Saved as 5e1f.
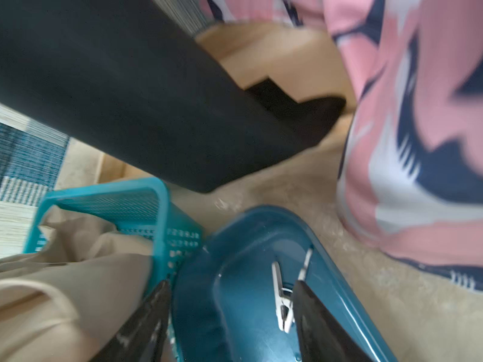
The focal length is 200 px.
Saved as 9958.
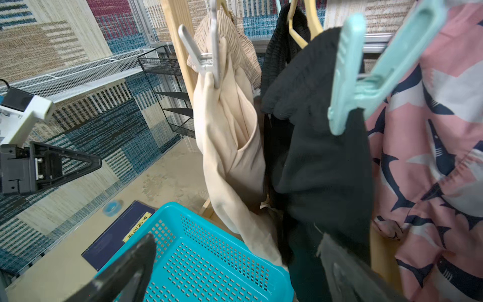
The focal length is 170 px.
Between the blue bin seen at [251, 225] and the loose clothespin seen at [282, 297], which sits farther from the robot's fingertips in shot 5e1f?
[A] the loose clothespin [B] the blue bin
[A]
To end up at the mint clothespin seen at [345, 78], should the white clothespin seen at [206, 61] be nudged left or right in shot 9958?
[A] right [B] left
[A]
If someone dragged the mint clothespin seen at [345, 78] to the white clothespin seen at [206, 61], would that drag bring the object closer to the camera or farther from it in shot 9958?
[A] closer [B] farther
[B]
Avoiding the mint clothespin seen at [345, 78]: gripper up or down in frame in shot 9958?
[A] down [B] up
[A]
